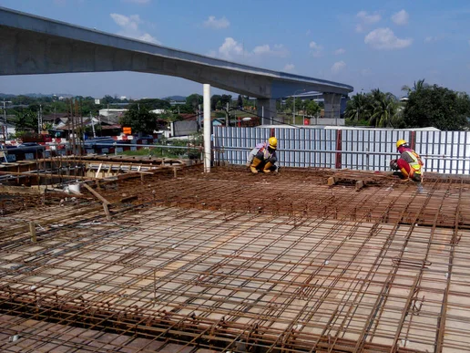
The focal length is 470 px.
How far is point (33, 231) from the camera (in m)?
6.066
